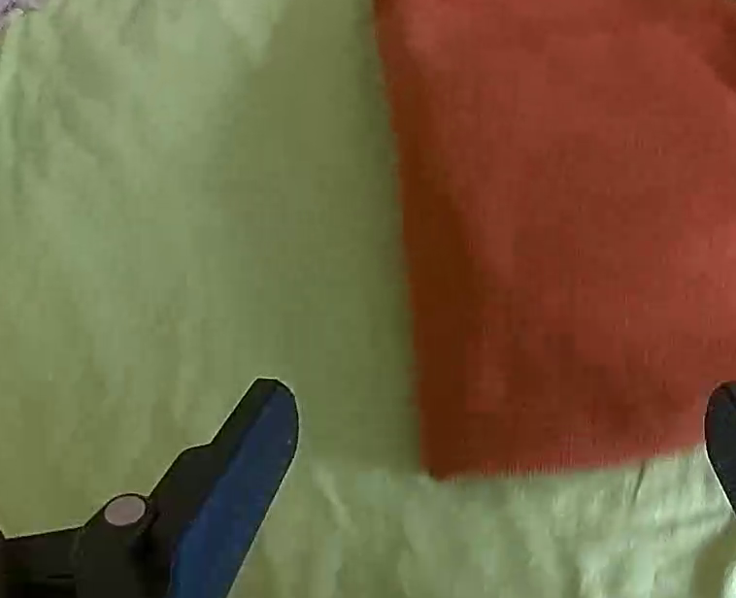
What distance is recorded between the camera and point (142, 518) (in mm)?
79

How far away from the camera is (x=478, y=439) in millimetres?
194

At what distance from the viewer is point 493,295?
8.06 inches

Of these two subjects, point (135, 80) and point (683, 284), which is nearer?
point (683, 284)

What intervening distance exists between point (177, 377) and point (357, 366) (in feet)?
0.245

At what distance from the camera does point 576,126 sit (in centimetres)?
24.3

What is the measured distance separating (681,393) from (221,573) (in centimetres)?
16.9

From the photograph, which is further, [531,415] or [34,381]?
[34,381]

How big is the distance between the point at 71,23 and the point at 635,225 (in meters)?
0.378

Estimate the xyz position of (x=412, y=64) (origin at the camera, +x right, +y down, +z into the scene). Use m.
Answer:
(0.018, -0.109, 0.265)

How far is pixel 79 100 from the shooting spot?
1.026ft

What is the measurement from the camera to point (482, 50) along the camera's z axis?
271 millimetres

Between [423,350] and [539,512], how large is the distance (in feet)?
0.237

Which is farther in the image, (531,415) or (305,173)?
(305,173)

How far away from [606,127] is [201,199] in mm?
191

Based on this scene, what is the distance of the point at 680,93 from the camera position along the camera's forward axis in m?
0.257

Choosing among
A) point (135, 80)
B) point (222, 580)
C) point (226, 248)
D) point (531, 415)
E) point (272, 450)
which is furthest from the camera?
point (135, 80)

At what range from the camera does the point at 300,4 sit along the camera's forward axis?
344 mm

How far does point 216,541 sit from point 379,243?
18.8cm

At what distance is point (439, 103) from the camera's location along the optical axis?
248mm

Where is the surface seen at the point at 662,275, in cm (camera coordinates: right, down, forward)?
(11.1, -0.7, 20.7)

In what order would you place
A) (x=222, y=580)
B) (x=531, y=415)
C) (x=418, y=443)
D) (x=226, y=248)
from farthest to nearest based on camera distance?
(x=226, y=248) → (x=418, y=443) → (x=531, y=415) → (x=222, y=580)

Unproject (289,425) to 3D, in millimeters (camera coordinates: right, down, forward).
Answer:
(-16, 25, 117)
